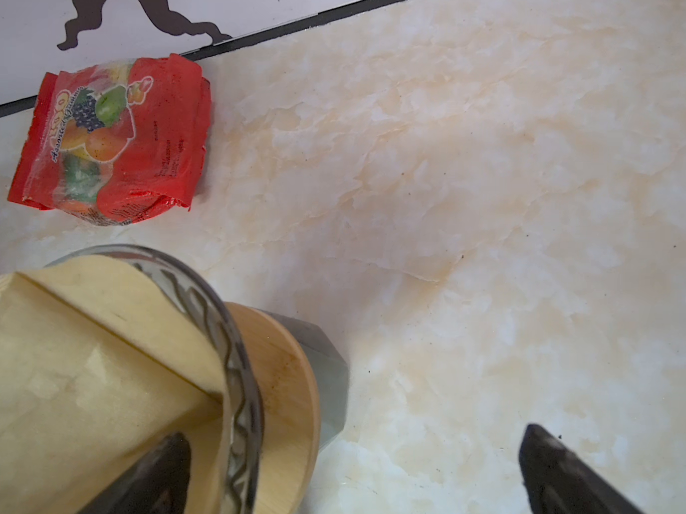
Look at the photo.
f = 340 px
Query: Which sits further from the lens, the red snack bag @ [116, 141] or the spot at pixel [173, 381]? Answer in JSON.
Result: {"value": "red snack bag @ [116, 141]"}
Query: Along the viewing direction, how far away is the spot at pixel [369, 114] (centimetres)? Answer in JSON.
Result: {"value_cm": 30.0}
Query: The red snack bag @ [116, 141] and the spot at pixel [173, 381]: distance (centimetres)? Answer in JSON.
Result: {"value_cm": 25.0}
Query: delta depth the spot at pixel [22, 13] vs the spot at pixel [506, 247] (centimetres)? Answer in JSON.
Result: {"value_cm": 12.5}
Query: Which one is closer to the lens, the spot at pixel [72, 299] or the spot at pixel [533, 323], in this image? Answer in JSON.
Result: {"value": "spot at pixel [72, 299]"}
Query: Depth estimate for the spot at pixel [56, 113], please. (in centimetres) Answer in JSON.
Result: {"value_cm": 32.7}
